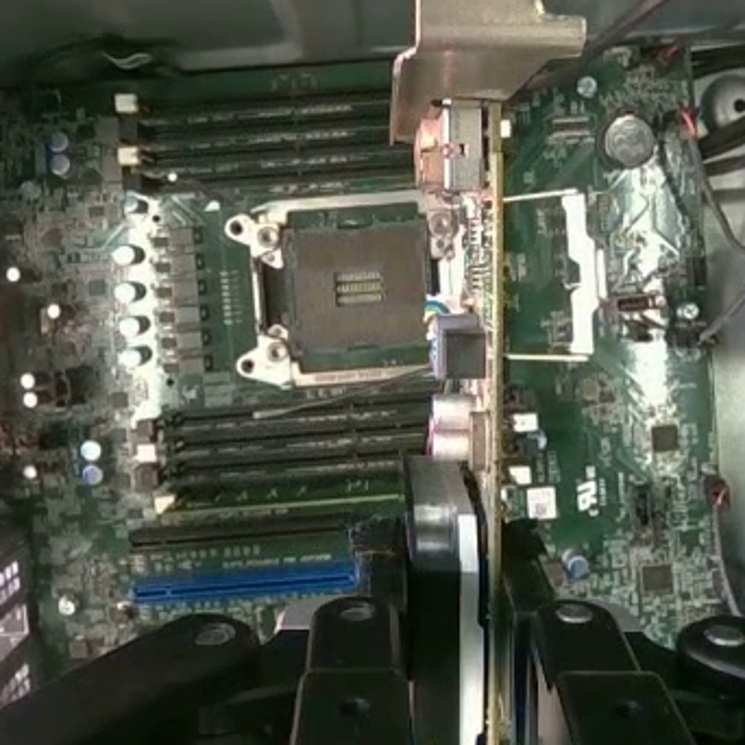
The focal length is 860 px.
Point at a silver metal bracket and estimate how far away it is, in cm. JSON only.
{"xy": [486, 35], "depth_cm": 12.2}
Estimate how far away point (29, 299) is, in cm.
34.6
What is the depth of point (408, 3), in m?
0.285
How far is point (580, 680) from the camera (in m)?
0.089
